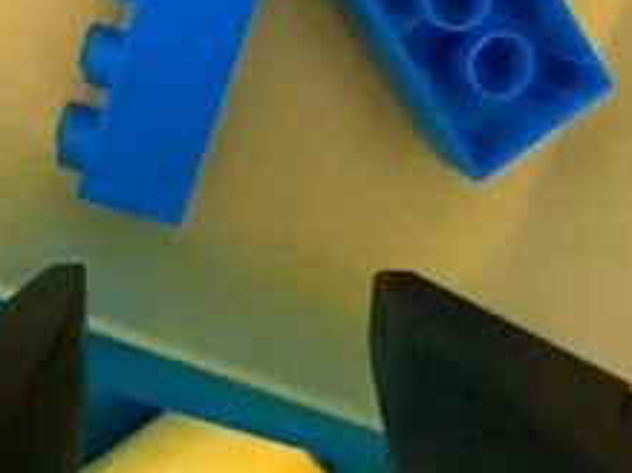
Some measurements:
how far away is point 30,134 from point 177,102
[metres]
0.04
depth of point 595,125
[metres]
0.22
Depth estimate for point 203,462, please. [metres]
0.19
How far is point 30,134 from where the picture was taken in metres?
0.18
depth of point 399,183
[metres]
0.21
